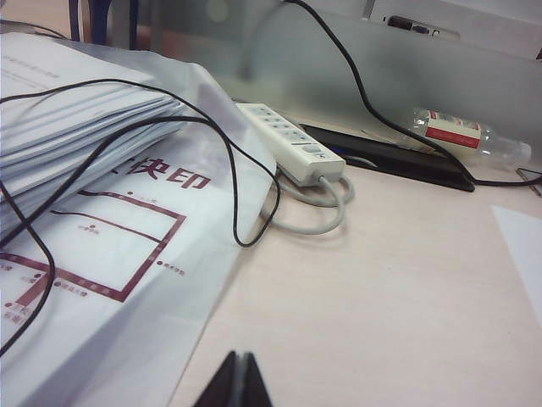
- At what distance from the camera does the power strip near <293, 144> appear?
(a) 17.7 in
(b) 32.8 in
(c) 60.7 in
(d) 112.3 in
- a
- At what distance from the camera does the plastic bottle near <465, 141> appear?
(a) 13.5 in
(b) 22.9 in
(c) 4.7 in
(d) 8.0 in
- b
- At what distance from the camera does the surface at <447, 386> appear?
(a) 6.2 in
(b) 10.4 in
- b
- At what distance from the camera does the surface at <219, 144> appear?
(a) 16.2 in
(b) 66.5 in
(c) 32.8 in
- a
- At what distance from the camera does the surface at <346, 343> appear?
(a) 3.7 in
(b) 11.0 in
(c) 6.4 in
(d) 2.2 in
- b
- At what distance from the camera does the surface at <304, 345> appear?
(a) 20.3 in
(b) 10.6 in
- b
